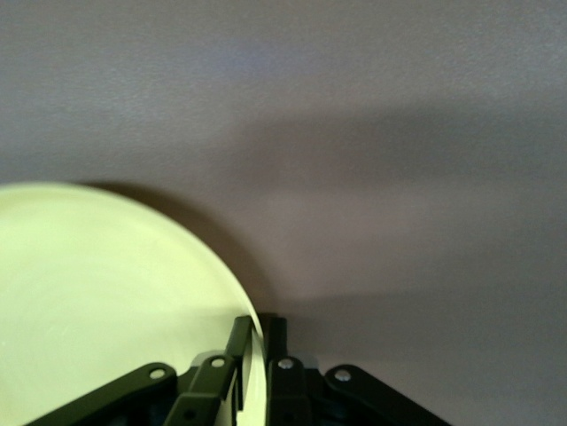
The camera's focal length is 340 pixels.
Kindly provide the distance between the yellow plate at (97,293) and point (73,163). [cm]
Approximately 5.8 centimeters.
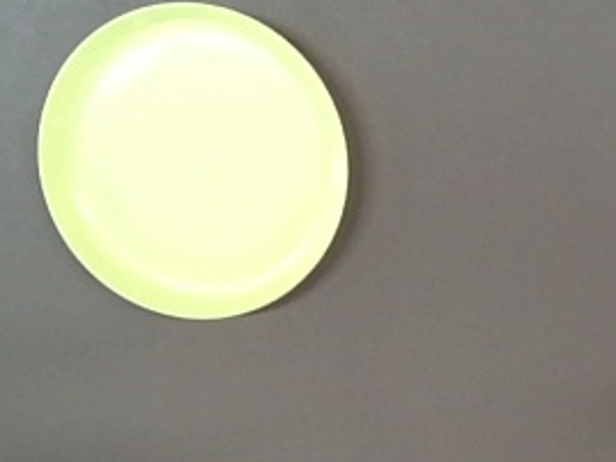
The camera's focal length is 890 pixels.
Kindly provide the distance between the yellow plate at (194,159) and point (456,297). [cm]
Approximately 18.1 centimeters.
